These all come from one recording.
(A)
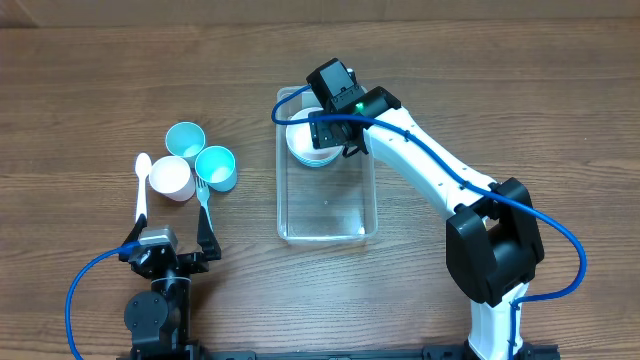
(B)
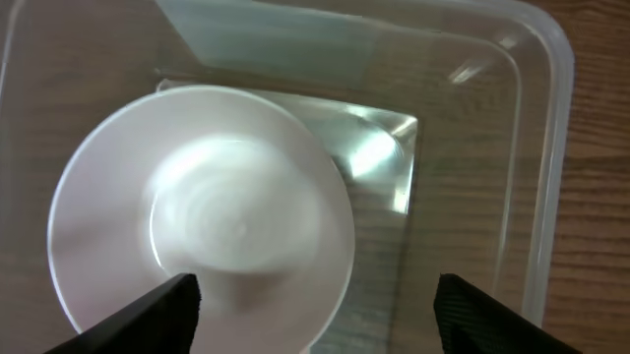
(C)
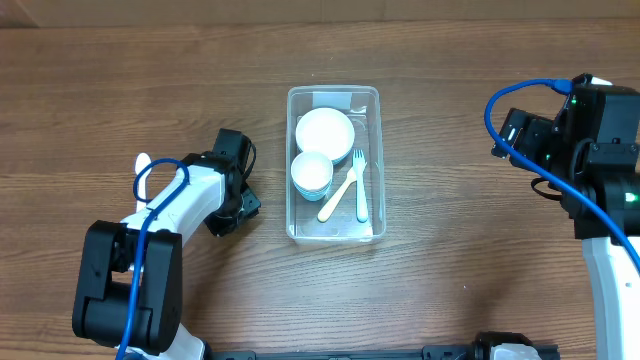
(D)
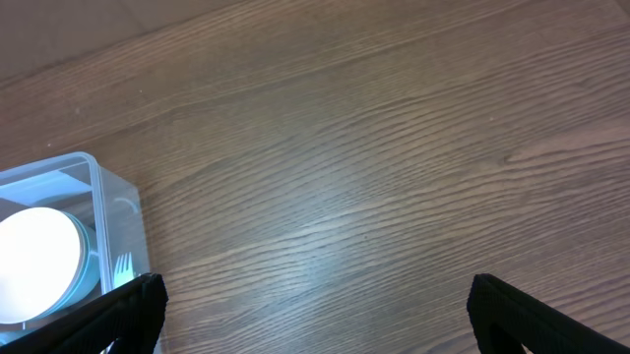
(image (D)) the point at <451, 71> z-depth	44.0 cm.
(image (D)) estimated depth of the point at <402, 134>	41.9 cm.
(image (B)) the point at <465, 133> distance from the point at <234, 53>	14.5 cm.
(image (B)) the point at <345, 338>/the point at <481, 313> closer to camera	The point at <481, 313>.
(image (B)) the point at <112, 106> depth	19.4 cm.
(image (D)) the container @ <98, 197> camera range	32.0 cm.
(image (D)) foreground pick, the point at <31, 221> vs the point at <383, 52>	The point at <31, 221>.
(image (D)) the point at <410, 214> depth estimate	38.6 cm.
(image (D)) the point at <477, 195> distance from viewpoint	38.6 cm.
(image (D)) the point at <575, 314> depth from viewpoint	33.9 cm.
